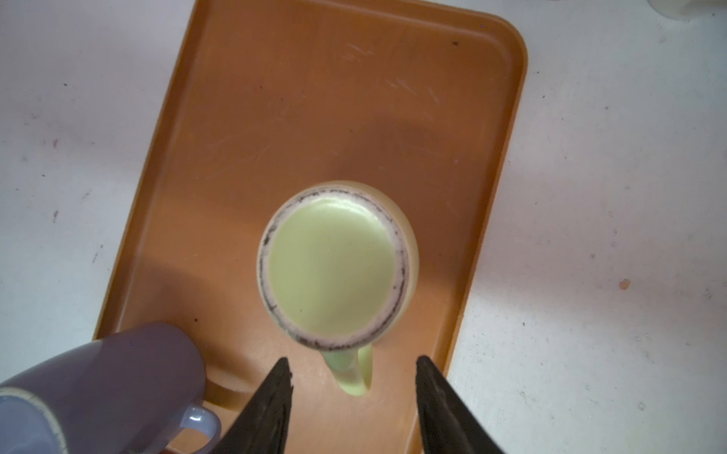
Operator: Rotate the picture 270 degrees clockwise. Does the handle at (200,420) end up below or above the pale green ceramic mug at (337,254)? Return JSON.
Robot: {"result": "below"}
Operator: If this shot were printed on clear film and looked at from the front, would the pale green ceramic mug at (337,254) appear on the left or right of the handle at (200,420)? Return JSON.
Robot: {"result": "right"}
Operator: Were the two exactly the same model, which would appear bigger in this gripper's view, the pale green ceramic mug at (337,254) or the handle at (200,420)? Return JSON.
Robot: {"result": "the pale green ceramic mug"}
